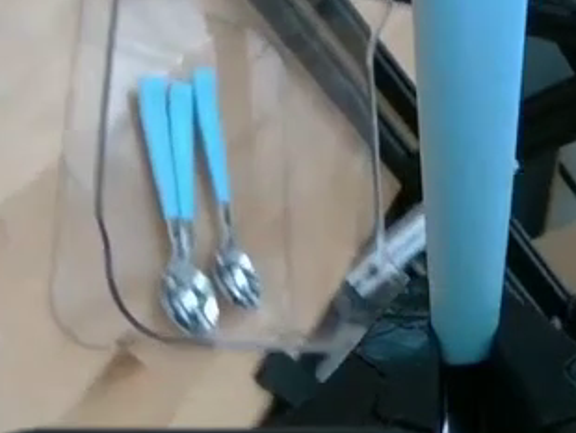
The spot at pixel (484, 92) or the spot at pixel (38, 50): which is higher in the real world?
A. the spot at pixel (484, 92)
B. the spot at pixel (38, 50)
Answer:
A
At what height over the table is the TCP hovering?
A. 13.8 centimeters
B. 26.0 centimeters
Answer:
B
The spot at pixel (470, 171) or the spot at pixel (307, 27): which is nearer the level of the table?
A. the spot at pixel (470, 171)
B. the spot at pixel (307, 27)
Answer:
B
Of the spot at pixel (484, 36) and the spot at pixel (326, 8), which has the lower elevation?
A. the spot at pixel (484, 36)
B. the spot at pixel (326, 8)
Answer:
B
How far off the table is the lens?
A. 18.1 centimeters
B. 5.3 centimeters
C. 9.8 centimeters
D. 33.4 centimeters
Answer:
D
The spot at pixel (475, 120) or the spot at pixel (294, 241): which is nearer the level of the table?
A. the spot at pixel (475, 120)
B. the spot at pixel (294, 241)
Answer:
B
